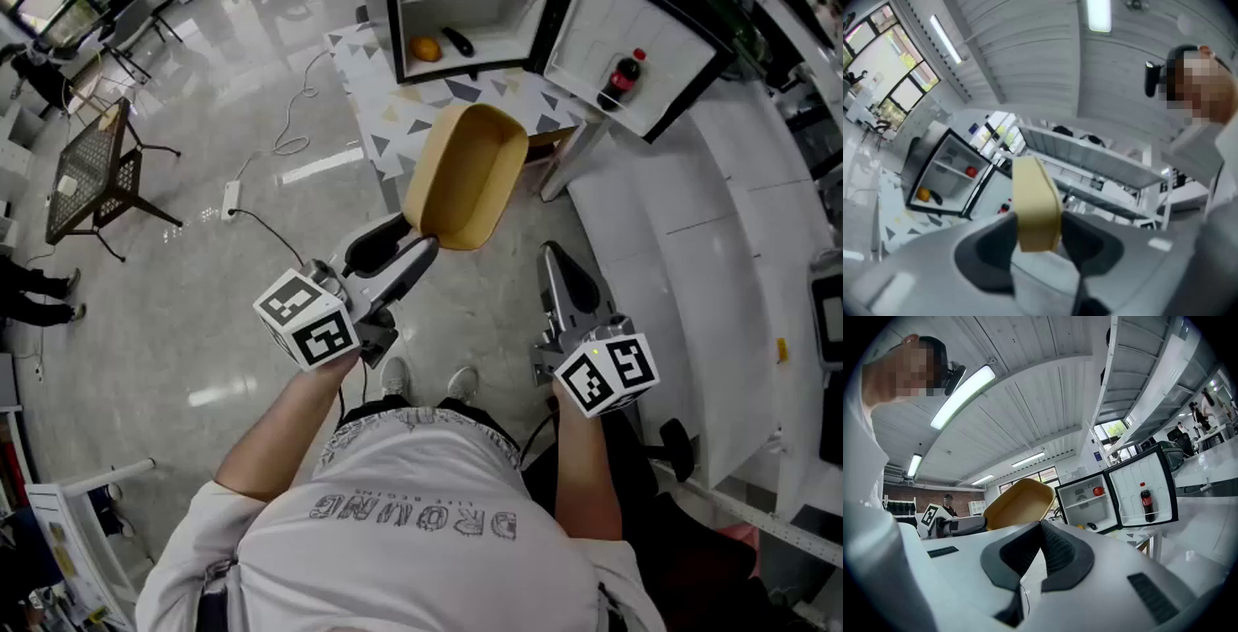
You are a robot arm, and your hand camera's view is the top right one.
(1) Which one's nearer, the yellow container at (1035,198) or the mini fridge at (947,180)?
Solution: the yellow container
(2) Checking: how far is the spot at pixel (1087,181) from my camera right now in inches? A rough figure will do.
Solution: roughly 168 inches
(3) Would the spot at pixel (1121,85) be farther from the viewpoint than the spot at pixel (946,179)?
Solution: yes
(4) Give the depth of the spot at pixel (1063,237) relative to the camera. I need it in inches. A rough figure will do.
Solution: roughly 3 inches
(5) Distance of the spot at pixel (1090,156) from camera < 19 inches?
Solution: no
